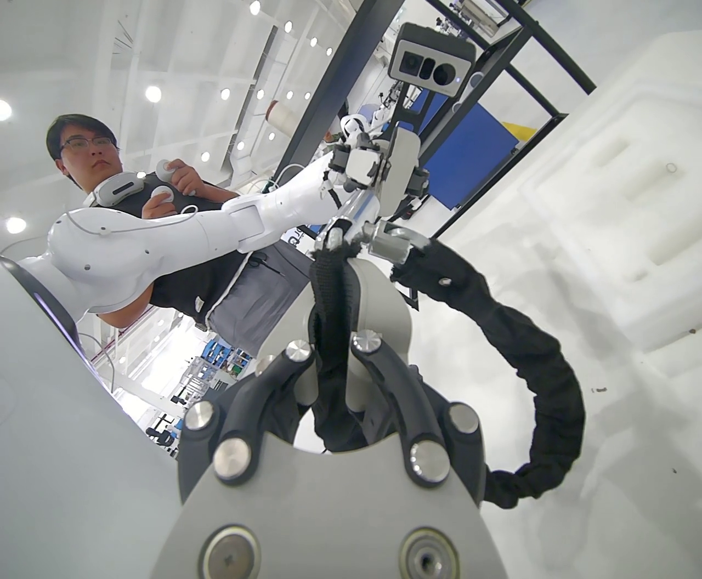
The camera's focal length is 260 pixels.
Give me the depth of the point at (140, 447). (in feet)
0.9
How far back from the lens is the silver lock cylinder at pixel (387, 244) (feet)?
0.4
How much deeper does the point at (607, 350) sit in the image than the point at (398, 237) (feet)?
0.3
which one closer to camera, the point at (129, 112) or the point at (226, 163)?
point at (129, 112)
Find the depth of the point at (239, 163). (in feet)
17.6
